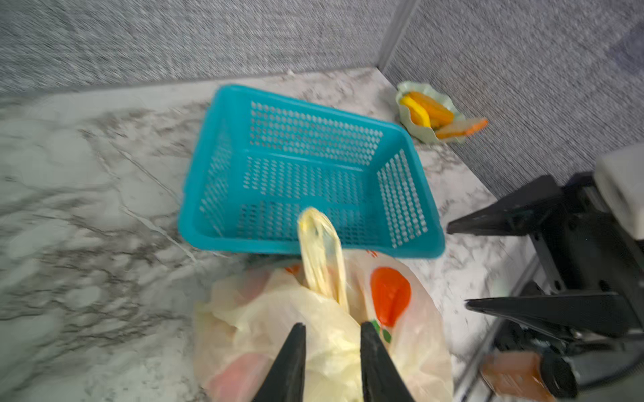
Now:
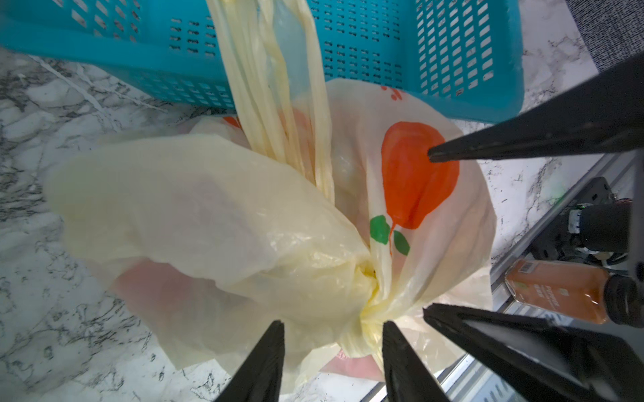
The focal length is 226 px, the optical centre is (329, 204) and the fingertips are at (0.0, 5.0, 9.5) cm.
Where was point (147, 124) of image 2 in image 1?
[221, 267]
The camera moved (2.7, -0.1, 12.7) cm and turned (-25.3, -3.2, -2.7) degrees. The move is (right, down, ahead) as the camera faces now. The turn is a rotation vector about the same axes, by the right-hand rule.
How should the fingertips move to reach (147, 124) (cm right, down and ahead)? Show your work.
In image 1: (221, 267)
Lens distortion: small
Corrected for the turn = (221, 267) rotated by (25.3, 3.2, 2.7) degrees = (238, 160)
Shift in x = 238 − 147 = 91 px
Pixels from centre = 238 − 329 = -91 px
Depth = (focal length × move right − pixels from centre × move ahead) ÷ shift = (226 × 2.7 − (-91) × 12.7) ÷ 91 = (610.2 − (-1155.7)) ÷ 91 = 1765.9 ÷ 91 = 19.4 cm
Right of the camera ≈ -15.7 cm
Down from the camera ≈ -6.5 cm
Offset = (right, down, depth) − fingertips = (-15.7, -6.5, 19.4) − (0.0, 5.0, 9.5) = (-15.7, -11.5, 9.9) cm
Would the fingertips close on that exact spot? no
